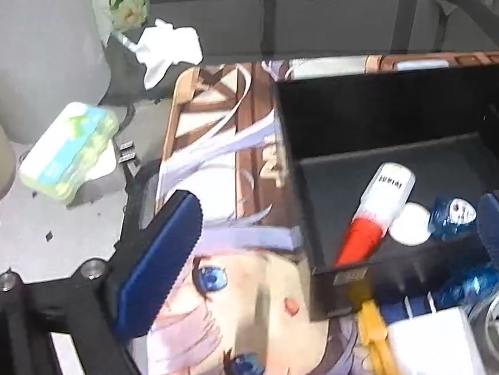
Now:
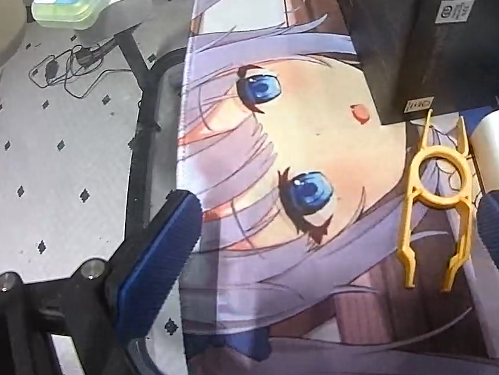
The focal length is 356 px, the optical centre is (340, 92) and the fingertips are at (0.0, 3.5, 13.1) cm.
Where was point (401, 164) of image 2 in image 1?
[321, 352]
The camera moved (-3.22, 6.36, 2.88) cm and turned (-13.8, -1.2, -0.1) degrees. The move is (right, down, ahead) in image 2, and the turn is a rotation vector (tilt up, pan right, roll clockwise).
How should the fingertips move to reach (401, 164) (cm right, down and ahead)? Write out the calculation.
Same point in image 1: (321, 352)
Lens distortion: too large to triangulate
Depth: about 14.7 cm
Right of the camera = (x - centre x) * depth / focal length = (401 - 340) * 14.7 / 356 = 2.5 cm
Down from the camera = (y - centre y) * depth / focal length = (164 - 92) * 14.7 / 356 = 3.0 cm
From the fingertips = (right, down, depth) - fingertips = (2.5, 3.0, 14.7) - (0.0, 3.5, 13.1) = (2.5, -0.5, 1.6) cm
Between the fingers? no
